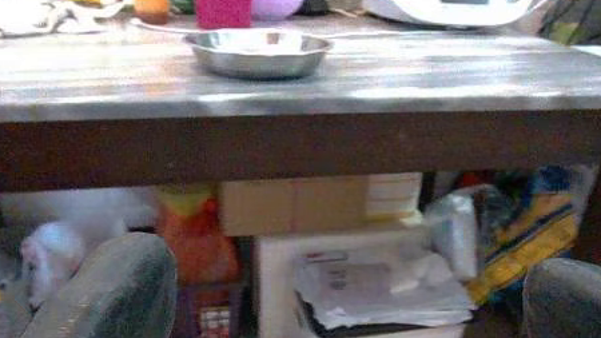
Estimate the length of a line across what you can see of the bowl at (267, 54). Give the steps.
True size ~ 12.9 cm
Edges: (194, 54), (325, 54)
Size in the image = 325 - 194 = 131 px
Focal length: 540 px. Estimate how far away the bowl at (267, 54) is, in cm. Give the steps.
Depth = focal length * true size / size in the image = 540 * 12.9 / 131 = 53.2 cm
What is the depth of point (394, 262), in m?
1.065
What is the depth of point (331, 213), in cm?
110.1
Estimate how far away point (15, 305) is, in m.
0.942
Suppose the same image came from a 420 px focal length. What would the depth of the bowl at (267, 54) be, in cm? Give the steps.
Depth = focal length * true size / size in the image = 420 * 12.9 / 131 = 41.4 cm
